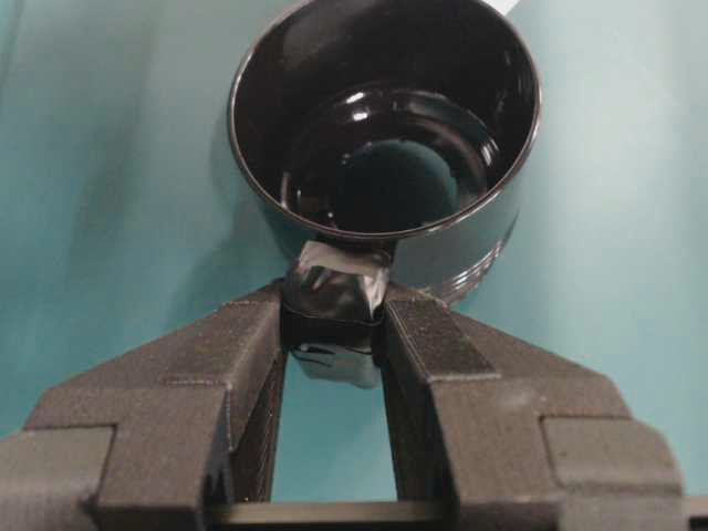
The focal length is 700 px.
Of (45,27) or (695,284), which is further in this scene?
(45,27)

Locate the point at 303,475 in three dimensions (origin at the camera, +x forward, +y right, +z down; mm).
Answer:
(193, -10, 59)

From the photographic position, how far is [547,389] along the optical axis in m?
0.092

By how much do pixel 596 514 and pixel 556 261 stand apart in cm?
15.5

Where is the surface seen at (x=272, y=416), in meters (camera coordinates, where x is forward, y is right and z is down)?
(0.135, -0.013, 0.030)

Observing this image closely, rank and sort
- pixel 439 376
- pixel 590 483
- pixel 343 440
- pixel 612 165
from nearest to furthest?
pixel 590 483 → pixel 439 376 → pixel 343 440 → pixel 612 165

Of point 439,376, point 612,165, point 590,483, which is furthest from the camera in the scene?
point 612,165

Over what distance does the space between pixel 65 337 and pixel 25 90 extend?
0.092m

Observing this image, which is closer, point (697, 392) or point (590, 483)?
point (590, 483)

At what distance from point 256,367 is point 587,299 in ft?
0.433

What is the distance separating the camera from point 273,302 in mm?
134

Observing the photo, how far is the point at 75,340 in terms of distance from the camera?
0.207m

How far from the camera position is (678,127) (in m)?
0.232

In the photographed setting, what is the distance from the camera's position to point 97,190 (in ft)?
0.742

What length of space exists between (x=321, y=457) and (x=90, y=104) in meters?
0.141

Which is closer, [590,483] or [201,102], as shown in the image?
[590,483]

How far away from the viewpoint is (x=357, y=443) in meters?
0.196

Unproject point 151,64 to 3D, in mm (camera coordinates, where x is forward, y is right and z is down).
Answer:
(244, -66, -68)

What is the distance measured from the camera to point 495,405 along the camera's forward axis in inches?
3.46

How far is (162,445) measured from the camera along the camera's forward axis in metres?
0.077

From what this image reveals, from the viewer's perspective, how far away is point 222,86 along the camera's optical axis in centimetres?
24.0

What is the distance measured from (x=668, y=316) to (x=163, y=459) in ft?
0.581

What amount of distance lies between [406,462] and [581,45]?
179 millimetres
